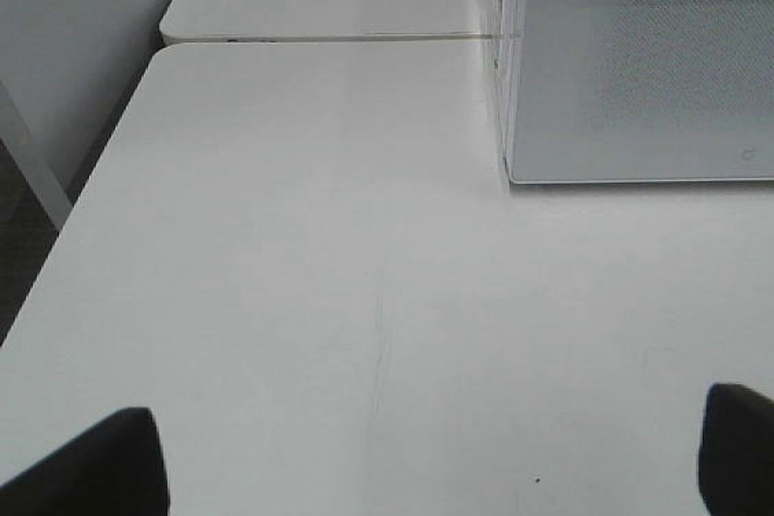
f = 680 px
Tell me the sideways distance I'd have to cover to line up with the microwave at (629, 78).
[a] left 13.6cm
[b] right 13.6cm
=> b
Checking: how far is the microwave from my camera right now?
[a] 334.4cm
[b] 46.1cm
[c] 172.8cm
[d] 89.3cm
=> b
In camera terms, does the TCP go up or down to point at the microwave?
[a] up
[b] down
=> a
